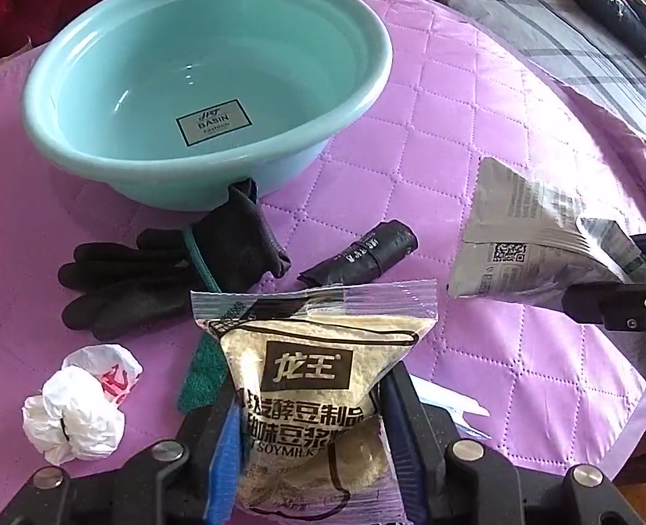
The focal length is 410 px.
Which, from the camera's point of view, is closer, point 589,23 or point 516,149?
point 516,149

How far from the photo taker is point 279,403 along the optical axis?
0.100 m

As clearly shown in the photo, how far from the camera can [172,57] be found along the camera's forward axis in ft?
1.126

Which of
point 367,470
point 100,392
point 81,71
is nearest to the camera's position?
point 367,470

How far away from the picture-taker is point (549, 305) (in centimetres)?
16.1

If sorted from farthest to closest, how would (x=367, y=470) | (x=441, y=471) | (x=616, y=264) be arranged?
(x=616, y=264), (x=367, y=470), (x=441, y=471)

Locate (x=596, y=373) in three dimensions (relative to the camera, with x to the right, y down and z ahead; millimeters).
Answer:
(210, 84, 254)

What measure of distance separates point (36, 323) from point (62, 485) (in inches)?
9.23

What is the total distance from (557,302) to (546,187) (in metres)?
0.051

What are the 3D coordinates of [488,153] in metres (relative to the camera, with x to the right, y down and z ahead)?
(0.149, -0.097, 0.336)

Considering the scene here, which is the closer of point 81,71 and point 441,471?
point 441,471

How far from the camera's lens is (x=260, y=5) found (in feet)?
1.074

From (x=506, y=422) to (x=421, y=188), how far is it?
0.187 metres

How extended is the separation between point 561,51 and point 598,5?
582mm

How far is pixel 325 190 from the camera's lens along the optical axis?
31.0 cm

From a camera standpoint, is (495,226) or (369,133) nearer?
(495,226)

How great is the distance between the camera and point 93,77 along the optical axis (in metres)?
0.286

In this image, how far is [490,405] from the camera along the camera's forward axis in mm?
242

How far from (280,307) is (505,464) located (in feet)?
0.250

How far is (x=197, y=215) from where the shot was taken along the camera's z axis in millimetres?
287

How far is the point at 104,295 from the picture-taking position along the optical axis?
0.748 feet

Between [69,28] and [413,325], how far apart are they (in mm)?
353

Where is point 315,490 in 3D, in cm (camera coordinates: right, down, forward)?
(-0.2, 6.0, 9.5)
